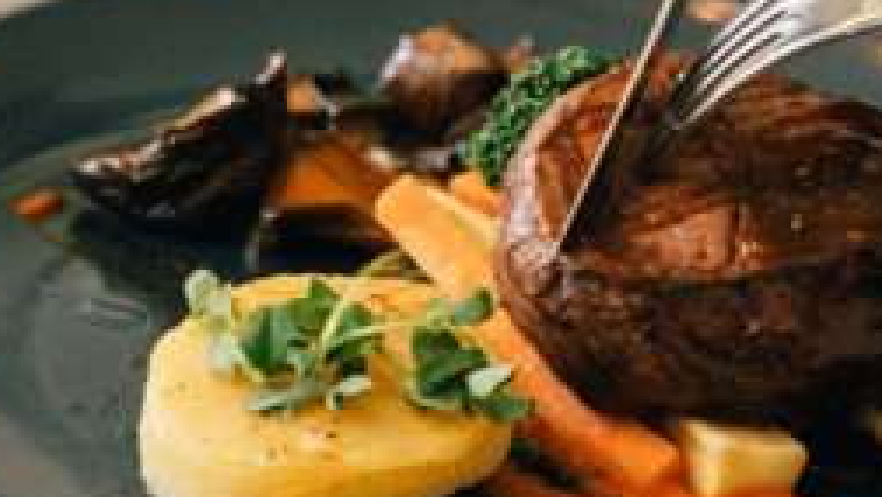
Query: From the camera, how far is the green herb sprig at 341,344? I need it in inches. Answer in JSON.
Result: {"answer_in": 30.1}
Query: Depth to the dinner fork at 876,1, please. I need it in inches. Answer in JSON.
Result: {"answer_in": 31.6}
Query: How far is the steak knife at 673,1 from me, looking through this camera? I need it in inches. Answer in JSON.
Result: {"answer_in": 32.4}
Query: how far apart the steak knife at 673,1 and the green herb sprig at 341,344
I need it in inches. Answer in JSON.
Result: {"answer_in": 4.2}
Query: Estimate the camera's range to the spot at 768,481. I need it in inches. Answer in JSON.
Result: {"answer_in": 30.7}
